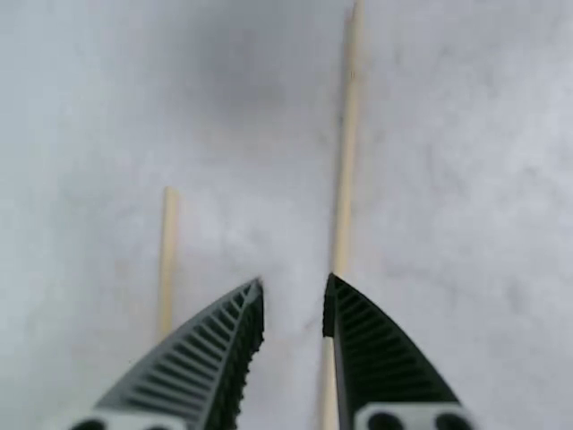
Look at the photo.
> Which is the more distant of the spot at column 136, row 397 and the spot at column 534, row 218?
spot at column 534, row 218
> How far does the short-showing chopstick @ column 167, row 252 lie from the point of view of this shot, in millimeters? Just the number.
167
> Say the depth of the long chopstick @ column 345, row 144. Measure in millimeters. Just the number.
158
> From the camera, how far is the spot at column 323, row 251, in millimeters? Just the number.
156
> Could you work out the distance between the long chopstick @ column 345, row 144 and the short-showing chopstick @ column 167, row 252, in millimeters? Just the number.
84
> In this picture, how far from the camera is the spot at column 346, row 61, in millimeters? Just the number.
160
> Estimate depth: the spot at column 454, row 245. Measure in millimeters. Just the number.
149
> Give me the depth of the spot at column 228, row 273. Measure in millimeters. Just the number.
162
